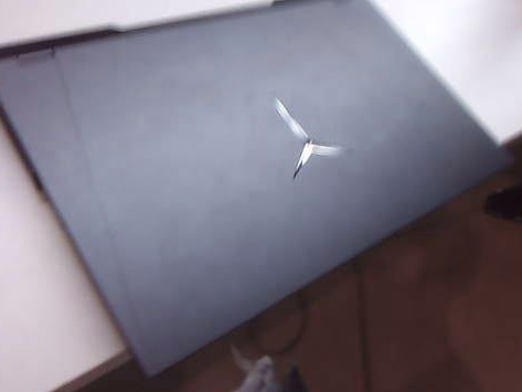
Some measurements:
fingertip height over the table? 22.4 centimeters
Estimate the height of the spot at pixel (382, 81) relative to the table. 1.8 centimeters
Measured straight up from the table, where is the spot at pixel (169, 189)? 1.8 centimeters
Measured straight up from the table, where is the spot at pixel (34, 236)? 0.0 centimeters
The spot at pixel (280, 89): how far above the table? 1.9 centimeters
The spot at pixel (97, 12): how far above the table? 0.0 centimeters
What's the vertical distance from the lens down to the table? 32.1 centimeters
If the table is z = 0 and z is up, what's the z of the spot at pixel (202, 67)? 1.9 centimeters
